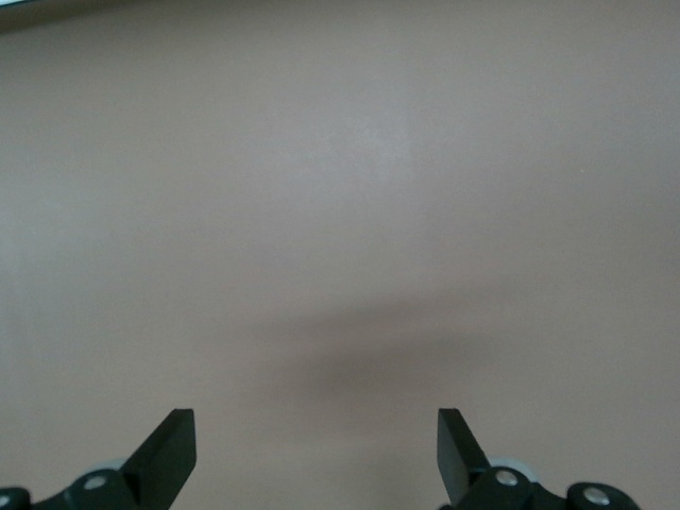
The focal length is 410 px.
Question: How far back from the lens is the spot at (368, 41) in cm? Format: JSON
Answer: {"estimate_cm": 55.1}

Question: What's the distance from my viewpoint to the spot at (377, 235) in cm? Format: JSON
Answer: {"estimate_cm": 58.1}

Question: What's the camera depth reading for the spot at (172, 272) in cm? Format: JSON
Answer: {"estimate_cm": 60.7}

